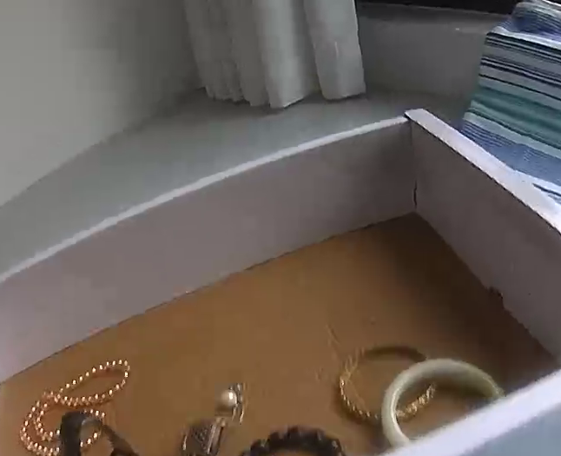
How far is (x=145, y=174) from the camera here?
0.777 meters

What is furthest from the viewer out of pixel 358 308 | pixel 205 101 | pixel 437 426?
pixel 205 101

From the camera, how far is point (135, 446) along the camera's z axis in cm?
35.7

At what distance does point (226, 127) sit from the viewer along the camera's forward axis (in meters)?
0.837

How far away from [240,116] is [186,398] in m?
0.566

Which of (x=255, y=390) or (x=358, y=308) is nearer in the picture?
(x=255, y=390)

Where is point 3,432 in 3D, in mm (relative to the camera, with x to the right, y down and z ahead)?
(-260, 161, 411)

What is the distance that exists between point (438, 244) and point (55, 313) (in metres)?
0.351

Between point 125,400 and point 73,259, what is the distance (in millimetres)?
128

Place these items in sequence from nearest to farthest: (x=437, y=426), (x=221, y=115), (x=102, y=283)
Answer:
(x=437, y=426) < (x=102, y=283) < (x=221, y=115)

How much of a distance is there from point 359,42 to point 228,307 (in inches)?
20.75

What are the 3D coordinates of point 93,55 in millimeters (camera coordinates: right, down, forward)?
(-358, -329, 921)

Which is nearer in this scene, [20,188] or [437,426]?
[437,426]

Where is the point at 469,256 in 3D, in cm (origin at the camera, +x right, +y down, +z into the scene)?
(15.2, 2.1, 41.3)

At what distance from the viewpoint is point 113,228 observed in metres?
0.437

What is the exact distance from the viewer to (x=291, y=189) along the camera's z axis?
46.5cm

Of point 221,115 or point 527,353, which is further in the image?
point 221,115

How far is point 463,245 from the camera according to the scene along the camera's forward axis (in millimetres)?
420

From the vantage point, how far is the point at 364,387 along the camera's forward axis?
0.346 metres

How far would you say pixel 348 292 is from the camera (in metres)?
0.432

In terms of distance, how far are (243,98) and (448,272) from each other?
58.6 cm

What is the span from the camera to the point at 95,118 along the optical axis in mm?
963

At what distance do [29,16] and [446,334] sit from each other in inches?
34.32
